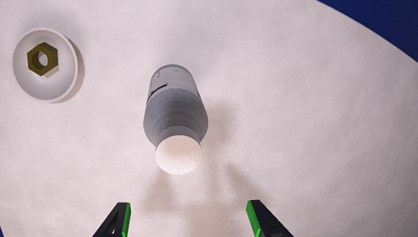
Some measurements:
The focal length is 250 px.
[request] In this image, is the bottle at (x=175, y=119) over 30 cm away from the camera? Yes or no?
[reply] No
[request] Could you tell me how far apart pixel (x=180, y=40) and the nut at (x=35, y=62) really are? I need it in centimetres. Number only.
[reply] 16.8
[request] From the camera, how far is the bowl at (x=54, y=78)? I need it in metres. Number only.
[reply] 0.257
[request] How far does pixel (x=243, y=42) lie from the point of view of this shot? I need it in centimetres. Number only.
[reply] 28.3
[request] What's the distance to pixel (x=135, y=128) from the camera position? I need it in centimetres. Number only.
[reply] 30.6
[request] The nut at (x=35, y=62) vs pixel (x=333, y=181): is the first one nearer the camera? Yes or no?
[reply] Yes
